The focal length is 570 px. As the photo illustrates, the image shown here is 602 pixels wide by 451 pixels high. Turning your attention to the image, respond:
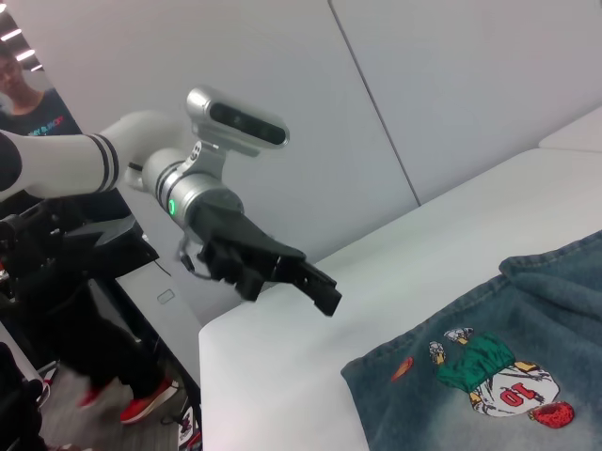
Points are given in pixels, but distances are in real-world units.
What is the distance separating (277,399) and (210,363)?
0.185 metres

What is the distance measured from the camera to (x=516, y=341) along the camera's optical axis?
0.465 metres

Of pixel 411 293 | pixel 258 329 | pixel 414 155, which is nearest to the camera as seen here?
pixel 411 293

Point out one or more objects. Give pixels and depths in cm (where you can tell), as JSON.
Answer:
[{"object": "shorts", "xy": [527, 357], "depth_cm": 44.1}, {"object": "person", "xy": [56, 283]}]

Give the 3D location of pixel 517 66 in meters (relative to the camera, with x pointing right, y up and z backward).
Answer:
(0.328, 0.251, -0.896)

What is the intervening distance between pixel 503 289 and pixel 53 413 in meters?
2.745

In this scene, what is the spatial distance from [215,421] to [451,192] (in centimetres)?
51.7

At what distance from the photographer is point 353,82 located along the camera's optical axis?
852 millimetres

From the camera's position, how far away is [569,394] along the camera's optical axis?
387 mm

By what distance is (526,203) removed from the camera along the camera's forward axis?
0.720 meters

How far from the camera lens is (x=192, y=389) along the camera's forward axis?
6.246 ft

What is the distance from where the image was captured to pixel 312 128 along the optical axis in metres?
0.856

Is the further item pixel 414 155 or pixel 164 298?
pixel 164 298

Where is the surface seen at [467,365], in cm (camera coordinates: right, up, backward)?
(13.1, -11.3, -46.7)

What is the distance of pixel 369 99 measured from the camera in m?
0.863

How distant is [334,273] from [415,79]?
324 mm

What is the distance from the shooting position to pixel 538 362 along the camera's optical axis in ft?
1.411

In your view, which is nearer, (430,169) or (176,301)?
(430,169)
